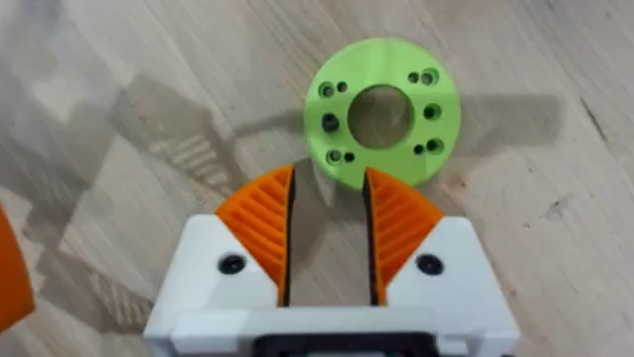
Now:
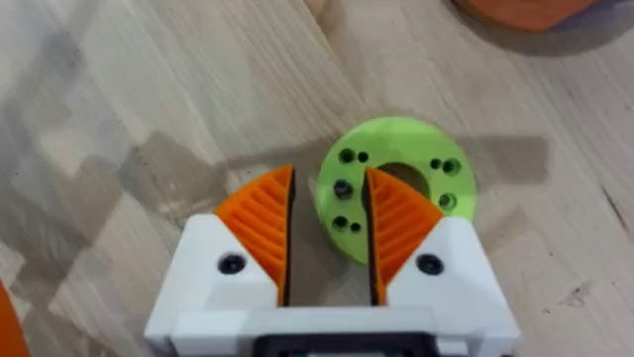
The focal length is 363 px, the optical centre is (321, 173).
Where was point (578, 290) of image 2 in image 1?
[557, 203]
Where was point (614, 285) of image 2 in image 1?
[593, 196]
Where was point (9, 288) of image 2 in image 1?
[20, 231]
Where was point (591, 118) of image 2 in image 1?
[572, 29]
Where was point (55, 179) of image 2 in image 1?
[50, 127]
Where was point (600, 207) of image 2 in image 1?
[580, 120]
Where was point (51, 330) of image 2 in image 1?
[63, 268]
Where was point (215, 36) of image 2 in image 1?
out of view
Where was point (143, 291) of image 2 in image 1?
[143, 227]
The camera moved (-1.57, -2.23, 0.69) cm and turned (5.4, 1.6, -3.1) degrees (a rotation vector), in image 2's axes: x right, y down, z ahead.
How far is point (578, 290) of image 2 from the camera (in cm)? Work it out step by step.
Same point in image 1: (557, 203)
Lens distortion: small
With the camera's turn undone = (557, 203) rotated by (-5.4, -1.6, 3.1) degrees = (543, 249)
Parallax in y = 249 - 290 = -41 px
Pixels from centre = 249 - 173 = 76 px
Depth = (focal length * move down - pixels from centre * move ahead) / parallax = (363 * (-2.23) - 76 * 0.69) / (-41) = (-809.49 - 52.44) / (-41) = -861.93 / (-41) = 21.0 cm
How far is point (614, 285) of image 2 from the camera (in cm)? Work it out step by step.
Same point in image 1: (593, 196)
Lens distortion: small
With the camera's turn undone = (593, 196) rotated by (-5.4, -1.6, 3.1) degrees = (578, 244)
Parallax in y = 244 - 285 = -41 px
Pixels from centre = 244 - 173 = 71 px
Depth = (focal length * move down - pixels from centre * move ahead) / parallax = (363 * (-2.23) - 71 * 0.69) / (-41) = (-809.49 - 48.99) / (-41) = -858.48 / (-41) = 20.9 cm
